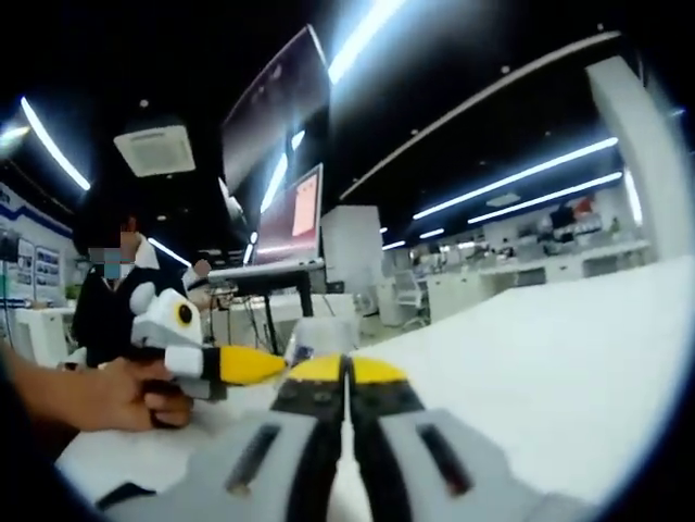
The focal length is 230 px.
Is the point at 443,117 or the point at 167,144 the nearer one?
the point at 167,144

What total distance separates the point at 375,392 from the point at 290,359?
0.321ft

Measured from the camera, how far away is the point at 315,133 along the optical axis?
2.672 meters

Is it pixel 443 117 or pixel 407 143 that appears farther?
pixel 407 143

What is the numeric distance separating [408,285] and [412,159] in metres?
2.091

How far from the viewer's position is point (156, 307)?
167 millimetres

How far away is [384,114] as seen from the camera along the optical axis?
238.4cm

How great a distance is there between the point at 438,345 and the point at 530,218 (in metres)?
5.518

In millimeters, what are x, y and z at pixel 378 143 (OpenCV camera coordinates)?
(462, -1654, 2985)

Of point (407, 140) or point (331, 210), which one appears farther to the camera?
point (331, 210)

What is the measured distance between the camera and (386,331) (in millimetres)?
3380

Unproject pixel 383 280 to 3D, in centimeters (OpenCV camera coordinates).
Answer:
(61.5, 37.1, 371.3)

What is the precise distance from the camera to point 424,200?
17.161ft

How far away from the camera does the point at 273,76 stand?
52.2 centimetres

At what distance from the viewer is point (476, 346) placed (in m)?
0.305

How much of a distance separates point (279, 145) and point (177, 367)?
613 millimetres

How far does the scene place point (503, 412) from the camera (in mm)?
126

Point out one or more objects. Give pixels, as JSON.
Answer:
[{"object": "tabletop", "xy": [565, 348]}]
